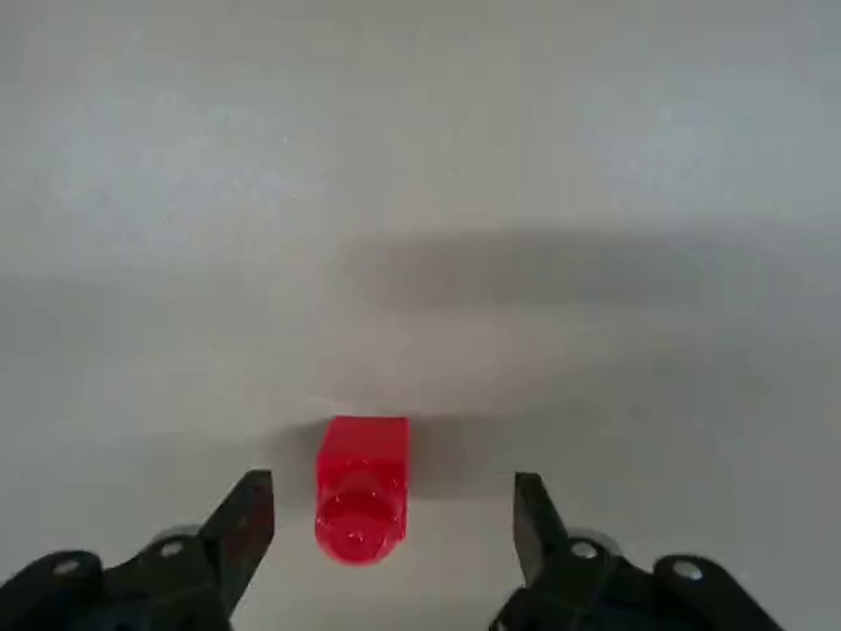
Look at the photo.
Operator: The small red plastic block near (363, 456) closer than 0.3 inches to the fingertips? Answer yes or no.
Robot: No
